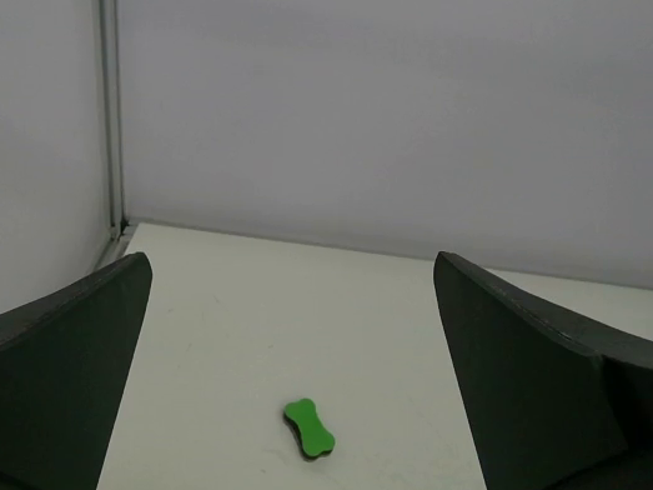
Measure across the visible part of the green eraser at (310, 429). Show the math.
Real size ≈ 7.0 cm
Edge pixels: (295, 401), (323, 454)
Size in pixels = √((323 − 295)² + (454 − 401)²) = 60 px
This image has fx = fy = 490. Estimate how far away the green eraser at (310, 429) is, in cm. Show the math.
Depth = focal length × real size ÷ size in pixels = 490 × 7.0 ÷ 60 = 57.2 cm
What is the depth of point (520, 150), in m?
0.839
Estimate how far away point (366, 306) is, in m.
0.801
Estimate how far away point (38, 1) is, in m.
0.552
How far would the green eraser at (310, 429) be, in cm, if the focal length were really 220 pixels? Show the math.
Depth = focal length × real size ÷ size in pixels = 220 × 7.0 ÷ 60 = 25.7 cm
